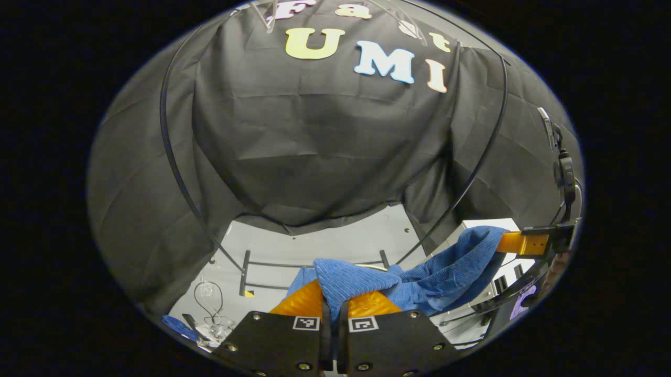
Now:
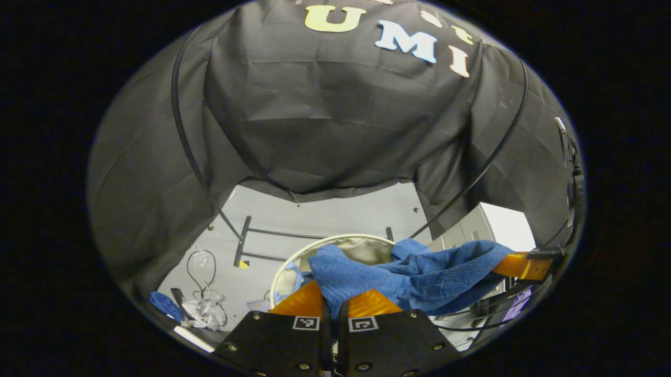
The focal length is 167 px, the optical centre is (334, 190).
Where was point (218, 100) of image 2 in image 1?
[208, 138]
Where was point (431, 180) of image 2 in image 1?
[419, 200]
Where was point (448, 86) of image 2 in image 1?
[427, 106]
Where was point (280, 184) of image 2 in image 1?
[274, 219]
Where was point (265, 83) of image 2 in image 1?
[252, 121]
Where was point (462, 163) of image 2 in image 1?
[446, 180]
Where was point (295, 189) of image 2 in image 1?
[289, 222]
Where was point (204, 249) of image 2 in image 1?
[208, 281]
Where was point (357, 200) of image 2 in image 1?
[349, 228]
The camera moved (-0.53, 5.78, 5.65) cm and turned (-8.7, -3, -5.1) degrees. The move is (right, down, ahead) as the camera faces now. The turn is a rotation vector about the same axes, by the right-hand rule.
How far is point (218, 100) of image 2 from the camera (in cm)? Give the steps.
Same point in image 1: (208, 138)
Lens distortion: too large to triangulate
Depth ≈ 61.1 cm
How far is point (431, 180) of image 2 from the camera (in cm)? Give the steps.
Same point in image 1: (419, 200)
Lens distortion: too large to triangulate
Depth ≈ 122.6 cm
